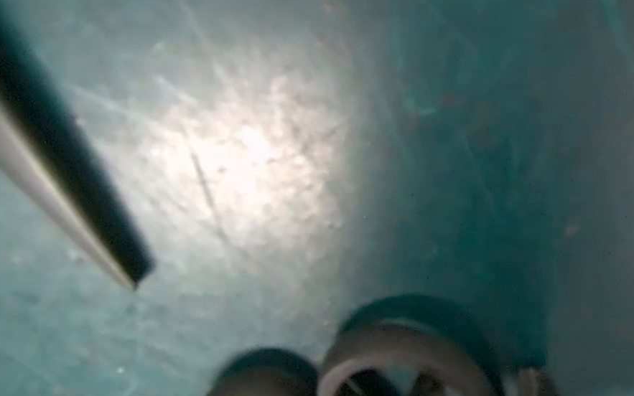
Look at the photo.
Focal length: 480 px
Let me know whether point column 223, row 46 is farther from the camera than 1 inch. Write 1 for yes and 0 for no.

1

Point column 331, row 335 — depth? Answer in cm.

9.7

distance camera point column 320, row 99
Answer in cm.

7.5

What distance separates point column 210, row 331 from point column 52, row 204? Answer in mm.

33

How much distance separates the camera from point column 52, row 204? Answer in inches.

3.6

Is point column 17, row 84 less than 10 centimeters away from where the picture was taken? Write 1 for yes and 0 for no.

1

